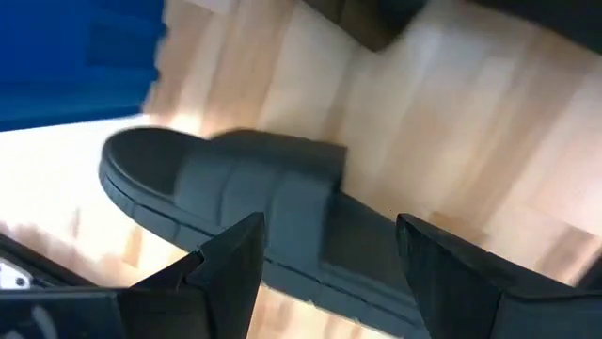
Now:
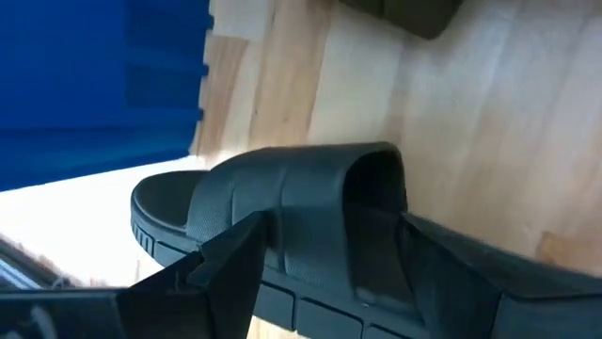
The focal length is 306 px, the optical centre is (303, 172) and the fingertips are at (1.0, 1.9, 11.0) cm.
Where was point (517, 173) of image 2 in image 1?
[423, 166]
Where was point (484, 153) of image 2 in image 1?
[403, 146]
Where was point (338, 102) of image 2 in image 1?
[291, 87]
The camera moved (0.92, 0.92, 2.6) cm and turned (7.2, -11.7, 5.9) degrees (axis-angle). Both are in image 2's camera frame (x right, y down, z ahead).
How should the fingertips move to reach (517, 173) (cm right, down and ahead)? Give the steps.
Same point in image 1: (423, 166)
Lens distortion: small
With the camera's turn undone = (423, 166) rotated by (-7.2, 11.7, -5.9) degrees = (504, 189)
Disparity in y = 189 - 173 = 16 px
Pixels from centre = 189 - 172 = 17 px
Depth = (focal length * move down - pixels from centre * move ahead) / disparity = (306 * 0.92 - 17 * 2.6) / 16 = (281.52 - 44.2) / 16 = 237.32 / 16 = 14.8 cm
Right of the camera ≈ 10.5 cm
Down from the camera ≈ 0.1 cm
From the fingertips = (right, down, depth) - fingertips = (10.5, 0.1, 14.8) - (1.0, 1.9, 11.0) = (9.5, -1.8, 3.8) cm
Between the fingers? no
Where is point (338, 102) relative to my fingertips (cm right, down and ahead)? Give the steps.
Same point in image 1: (291, 87)
Lens distortion: small
With the camera's turn undone = (291, 87) rotated by (-7.2, 11.7, -5.9) degrees = (347, 125)
Disparity in y = 125 - 102 = 23 px
Pixels from centre = 125 - 172 = -47 px
Depth = (focal length * move down - pixels from centre * move ahead) / disparity = (306 * 0.92 - (-47) * 2.6) / 23 = (281.52 - (-122.2)) / 23 = 403.72 / 23 = 17.6 cm
Right of the camera = (x - centre x) * depth / focal length = (338 - 303) * 17.6 / 306 = 2.0 cm
Down from the camera = (y - centre y) * depth / focal length = (102 - 172) * 17.6 / 306 = -4.0 cm
From the fingertips = (right, down, depth) - fingertips = (2.0, -4.0, 17.6) - (1.0, 1.9, 11.0) = (1.0, -5.9, 6.6) cm
Between the fingers? no
